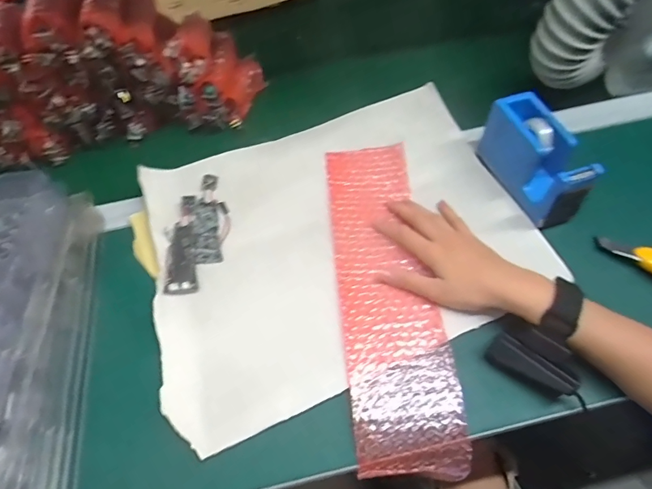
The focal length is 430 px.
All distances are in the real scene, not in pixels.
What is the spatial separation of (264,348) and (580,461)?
921 mm

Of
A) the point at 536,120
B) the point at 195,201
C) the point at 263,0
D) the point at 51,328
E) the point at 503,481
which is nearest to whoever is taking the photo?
the point at 51,328

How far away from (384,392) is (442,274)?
4.88 inches

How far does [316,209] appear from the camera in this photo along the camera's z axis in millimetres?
486

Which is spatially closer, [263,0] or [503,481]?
[503,481]

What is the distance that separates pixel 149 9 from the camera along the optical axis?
53.1 cm

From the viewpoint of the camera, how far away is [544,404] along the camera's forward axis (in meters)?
0.37

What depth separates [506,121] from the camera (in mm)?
462

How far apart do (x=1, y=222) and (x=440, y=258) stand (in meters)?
0.43

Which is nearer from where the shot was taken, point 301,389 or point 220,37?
point 301,389

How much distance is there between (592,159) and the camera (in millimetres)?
707

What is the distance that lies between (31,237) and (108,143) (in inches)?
9.35

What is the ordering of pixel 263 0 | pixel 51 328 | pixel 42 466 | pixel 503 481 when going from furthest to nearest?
pixel 263 0
pixel 503 481
pixel 51 328
pixel 42 466

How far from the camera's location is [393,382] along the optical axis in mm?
374

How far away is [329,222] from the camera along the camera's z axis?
18.88 inches

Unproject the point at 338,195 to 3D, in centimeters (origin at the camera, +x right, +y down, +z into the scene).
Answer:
(1.5, -5.6, 49.5)

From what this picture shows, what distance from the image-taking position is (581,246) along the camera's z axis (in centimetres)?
46.0

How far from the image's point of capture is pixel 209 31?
0.57 m

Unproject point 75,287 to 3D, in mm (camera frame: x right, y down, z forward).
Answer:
(-244, 42, 420)

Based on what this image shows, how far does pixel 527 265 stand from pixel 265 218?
29.5 cm

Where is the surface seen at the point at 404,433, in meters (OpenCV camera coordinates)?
(0.065, 0.156, 0.358)

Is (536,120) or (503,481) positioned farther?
(503,481)

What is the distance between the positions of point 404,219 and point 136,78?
1.171 ft
